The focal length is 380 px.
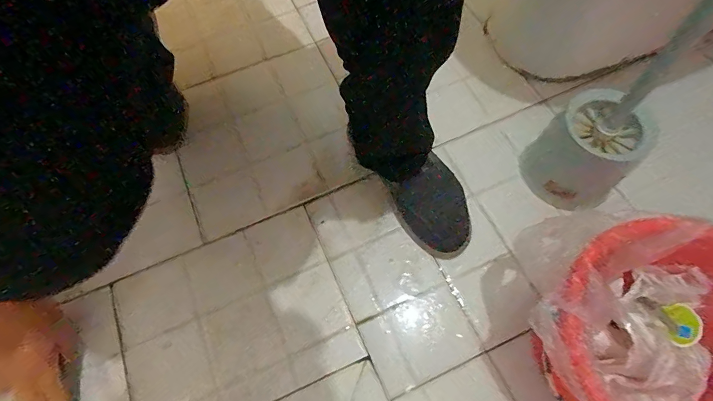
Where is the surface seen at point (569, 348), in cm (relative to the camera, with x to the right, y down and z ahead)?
(18.8, 13.1, 33.2)

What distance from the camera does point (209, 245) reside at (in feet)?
1.880

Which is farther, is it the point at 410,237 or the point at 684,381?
the point at 410,237

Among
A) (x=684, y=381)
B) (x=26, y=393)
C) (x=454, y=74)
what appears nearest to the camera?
(x=684, y=381)

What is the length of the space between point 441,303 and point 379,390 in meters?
0.142

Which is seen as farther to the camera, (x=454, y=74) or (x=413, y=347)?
(x=454, y=74)

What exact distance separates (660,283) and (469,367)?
0.241m

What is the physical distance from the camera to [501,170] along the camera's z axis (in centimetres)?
63.1

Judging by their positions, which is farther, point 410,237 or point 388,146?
point 410,237

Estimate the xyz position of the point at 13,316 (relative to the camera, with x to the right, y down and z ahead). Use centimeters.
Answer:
(-42.4, 14.3, 46.6)

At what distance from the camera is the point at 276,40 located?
2.400ft

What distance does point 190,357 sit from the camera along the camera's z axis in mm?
515

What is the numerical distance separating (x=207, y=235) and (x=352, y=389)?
0.308 m

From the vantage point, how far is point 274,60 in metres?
0.712

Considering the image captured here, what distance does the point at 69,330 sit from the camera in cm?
50.1

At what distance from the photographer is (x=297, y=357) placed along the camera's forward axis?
1.654 feet

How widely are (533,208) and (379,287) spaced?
0.886ft

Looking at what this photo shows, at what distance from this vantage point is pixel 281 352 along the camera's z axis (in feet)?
1.667

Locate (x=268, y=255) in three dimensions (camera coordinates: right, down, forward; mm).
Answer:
(-132, 82, 564)

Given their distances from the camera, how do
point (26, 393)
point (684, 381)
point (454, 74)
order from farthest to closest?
1. point (454, 74)
2. point (26, 393)
3. point (684, 381)

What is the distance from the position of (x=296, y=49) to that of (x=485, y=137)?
387 mm

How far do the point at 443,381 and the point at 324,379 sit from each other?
15.5 cm

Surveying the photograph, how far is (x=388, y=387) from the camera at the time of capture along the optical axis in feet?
1.607
